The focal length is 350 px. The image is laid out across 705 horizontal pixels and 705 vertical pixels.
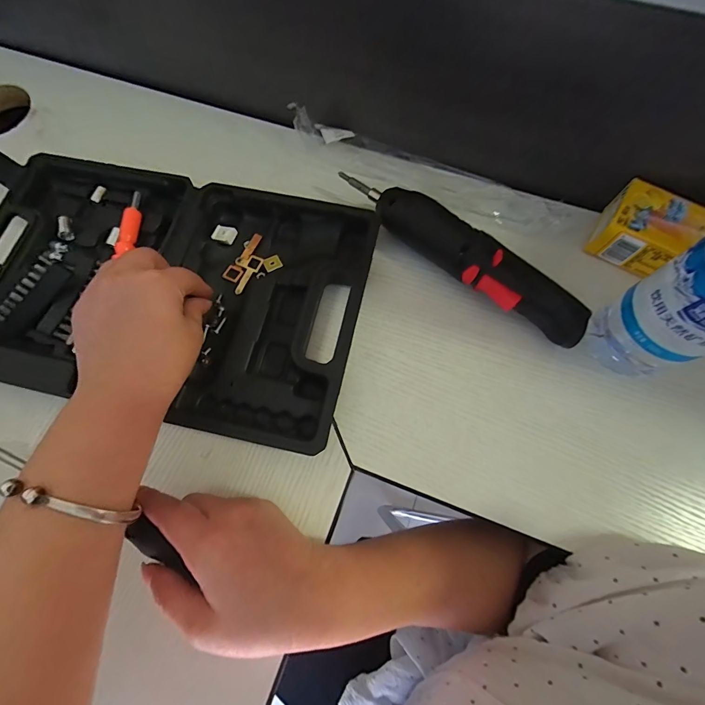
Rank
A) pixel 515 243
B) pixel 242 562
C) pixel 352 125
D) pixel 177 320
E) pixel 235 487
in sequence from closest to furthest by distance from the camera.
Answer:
pixel 242 562
pixel 177 320
pixel 235 487
pixel 515 243
pixel 352 125

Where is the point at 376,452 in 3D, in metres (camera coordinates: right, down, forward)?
(0.019, 0.077, 0.272)

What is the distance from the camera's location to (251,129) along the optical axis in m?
0.38

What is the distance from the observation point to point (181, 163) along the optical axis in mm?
379

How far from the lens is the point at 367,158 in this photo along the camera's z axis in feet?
1.14

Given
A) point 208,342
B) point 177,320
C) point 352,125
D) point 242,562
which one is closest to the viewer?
point 242,562

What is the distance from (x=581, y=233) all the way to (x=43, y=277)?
46.6 cm

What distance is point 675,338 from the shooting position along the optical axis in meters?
0.22

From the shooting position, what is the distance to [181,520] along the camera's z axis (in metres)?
0.21

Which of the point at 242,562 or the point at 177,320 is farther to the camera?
the point at 177,320

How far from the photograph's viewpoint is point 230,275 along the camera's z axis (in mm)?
312

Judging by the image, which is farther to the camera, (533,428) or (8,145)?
(8,145)

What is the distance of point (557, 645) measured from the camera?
0.22 m

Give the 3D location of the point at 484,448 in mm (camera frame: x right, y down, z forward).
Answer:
(102, 74, 272)

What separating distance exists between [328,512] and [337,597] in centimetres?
5.9

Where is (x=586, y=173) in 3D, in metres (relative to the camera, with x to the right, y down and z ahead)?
(0.219, -0.167, 0.330)

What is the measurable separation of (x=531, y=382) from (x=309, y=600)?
22.3 cm

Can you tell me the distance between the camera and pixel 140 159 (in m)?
0.38

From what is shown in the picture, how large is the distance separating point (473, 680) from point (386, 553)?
91 millimetres

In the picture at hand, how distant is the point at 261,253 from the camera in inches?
12.58

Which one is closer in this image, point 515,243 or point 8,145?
point 515,243

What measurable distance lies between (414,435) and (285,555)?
0.406ft

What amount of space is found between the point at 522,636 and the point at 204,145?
0.52 metres
